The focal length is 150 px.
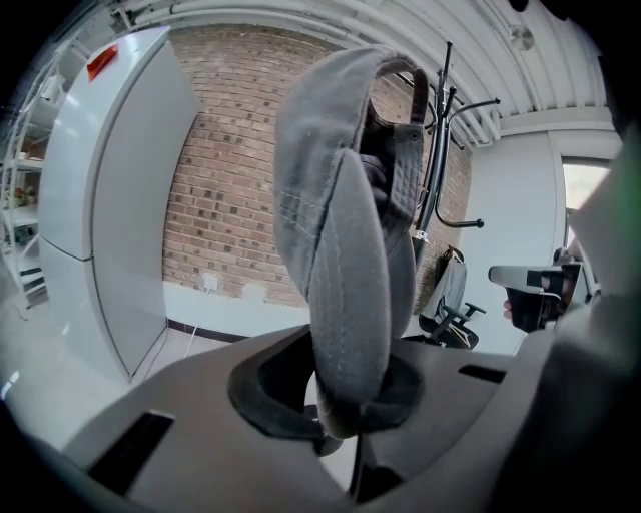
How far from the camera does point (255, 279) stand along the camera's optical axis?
3.011ft

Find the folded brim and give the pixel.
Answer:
[341, 249]

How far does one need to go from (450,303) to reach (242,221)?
1844mm

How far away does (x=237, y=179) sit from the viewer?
2.448ft

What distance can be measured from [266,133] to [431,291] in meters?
2.04

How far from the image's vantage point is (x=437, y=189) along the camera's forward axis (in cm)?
31.3

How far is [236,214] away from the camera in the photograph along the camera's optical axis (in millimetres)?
795

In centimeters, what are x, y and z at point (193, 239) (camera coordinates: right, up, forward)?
(-75.4, 8.9, 75.1)

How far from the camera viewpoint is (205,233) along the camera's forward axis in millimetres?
767

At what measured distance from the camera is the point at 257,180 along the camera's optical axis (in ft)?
2.56

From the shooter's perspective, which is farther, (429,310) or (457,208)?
(457,208)

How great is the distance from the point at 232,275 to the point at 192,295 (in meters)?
0.34

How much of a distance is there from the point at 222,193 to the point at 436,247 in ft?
6.02

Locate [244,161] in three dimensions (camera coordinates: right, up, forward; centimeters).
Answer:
(-42.5, 53.0, 73.0)

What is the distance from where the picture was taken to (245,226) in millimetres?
827

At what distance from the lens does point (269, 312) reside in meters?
0.99

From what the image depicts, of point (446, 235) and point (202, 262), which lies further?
point (446, 235)
